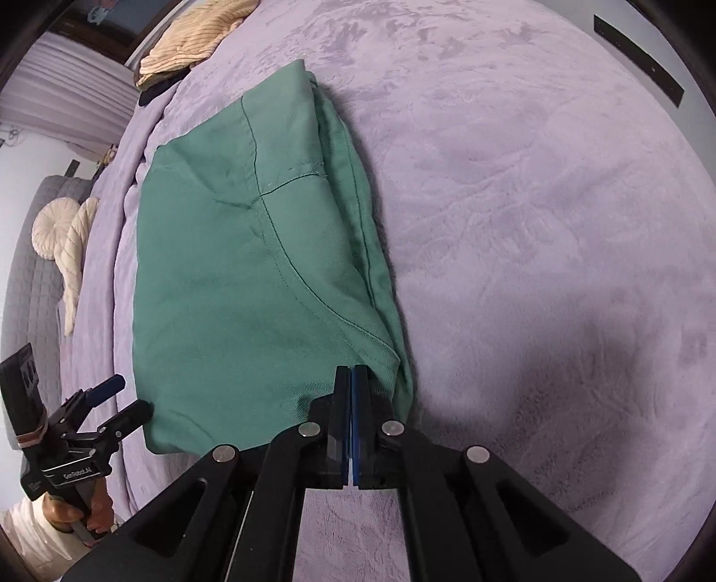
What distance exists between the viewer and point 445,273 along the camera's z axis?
11.6 centimetres

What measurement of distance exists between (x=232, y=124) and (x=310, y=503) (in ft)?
0.867

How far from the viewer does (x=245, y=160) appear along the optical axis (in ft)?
0.508

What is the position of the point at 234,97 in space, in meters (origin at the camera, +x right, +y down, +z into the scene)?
(-0.140, -0.250, 0.238)

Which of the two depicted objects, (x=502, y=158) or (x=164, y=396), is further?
(x=164, y=396)

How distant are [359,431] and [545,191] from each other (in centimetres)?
12.4

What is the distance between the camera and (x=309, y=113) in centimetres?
13.7

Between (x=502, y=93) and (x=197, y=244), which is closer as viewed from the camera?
(x=502, y=93)

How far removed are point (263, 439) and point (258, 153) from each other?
0.169 metres

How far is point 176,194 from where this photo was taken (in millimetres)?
177

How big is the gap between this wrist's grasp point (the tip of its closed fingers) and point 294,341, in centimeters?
3.4

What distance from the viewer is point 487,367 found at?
0.326 feet

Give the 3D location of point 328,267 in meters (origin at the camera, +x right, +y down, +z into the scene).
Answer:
(-0.010, -0.017, 0.121)

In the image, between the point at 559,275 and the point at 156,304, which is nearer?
the point at 559,275

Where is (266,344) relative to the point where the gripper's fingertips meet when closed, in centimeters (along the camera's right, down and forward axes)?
(-4.4, -1.7, 0.6)

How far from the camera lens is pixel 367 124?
0.498 feet

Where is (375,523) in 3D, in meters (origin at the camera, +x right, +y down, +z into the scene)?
(0.013, 0.113, 0.110)

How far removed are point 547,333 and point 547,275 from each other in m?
0.024

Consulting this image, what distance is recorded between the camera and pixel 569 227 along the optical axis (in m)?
0.086

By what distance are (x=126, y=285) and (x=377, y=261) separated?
16.44 inches

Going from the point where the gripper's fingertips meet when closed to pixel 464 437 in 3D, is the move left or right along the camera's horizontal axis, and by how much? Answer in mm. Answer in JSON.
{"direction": "right", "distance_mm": 46}

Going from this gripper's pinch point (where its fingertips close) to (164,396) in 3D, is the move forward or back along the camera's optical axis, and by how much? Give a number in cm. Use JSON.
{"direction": "forward", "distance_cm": 2.9}

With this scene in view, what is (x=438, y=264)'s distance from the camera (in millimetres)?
119

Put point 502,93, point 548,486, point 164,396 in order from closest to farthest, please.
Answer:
1. point 548,486
2. point 502,93
3. point 164,396

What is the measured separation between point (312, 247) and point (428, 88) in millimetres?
129

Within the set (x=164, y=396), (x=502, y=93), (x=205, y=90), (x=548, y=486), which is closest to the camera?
(x=548, y=486)

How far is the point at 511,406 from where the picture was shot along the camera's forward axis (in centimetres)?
9.1
